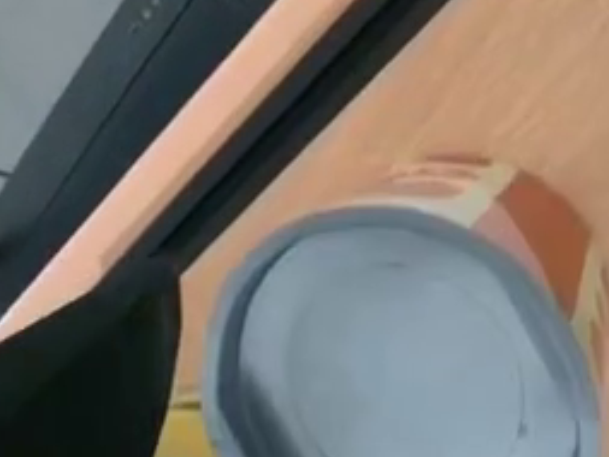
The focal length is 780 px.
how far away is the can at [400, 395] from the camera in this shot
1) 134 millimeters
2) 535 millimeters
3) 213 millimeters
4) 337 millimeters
1)

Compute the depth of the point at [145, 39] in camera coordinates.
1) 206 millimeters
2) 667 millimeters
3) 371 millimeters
2)

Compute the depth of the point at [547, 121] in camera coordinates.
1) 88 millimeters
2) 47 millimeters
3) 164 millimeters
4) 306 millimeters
3)

